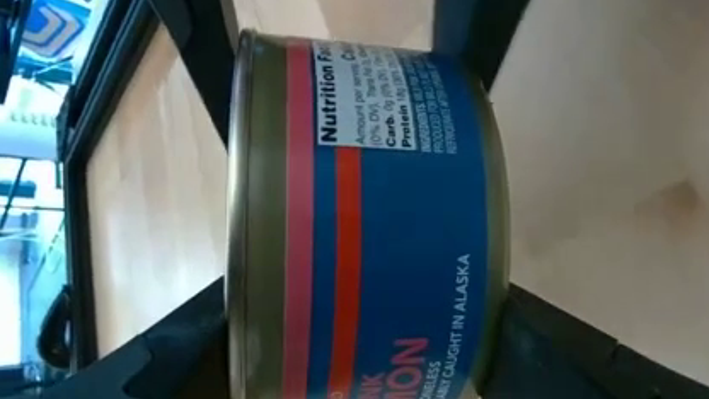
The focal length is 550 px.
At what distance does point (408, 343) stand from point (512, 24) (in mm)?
72

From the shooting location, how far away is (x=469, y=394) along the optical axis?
9.5 cm

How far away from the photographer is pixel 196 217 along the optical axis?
1.142ft

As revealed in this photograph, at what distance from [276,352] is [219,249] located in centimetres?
25.1

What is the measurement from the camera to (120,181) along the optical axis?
474 mm

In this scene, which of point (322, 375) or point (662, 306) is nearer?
point (322, 375)

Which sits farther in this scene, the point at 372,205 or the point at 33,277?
the point at 33,277

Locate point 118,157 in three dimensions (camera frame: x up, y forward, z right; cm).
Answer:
(3.8, 48.3, -21.4)

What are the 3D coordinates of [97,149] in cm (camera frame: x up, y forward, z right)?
(5.1, 53.9, -26.1)

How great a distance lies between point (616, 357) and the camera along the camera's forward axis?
0.234 ft

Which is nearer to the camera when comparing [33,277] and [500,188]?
[500,188]

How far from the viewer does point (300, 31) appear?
0.907 ft

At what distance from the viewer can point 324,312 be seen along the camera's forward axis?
80mm

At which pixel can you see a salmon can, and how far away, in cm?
(362, 232), 8.0 cm

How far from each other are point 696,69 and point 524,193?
0.180 feet

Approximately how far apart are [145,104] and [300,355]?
40.6cm

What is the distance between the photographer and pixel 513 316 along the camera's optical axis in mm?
86

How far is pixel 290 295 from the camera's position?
0.258ft
